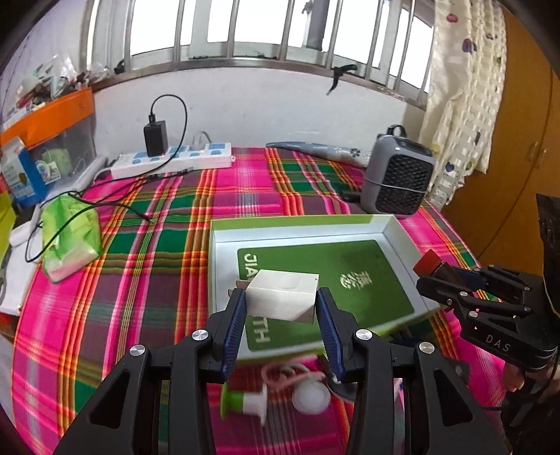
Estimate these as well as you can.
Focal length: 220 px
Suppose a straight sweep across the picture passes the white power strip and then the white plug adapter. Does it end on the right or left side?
right

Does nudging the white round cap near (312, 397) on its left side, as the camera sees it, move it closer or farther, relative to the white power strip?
farther

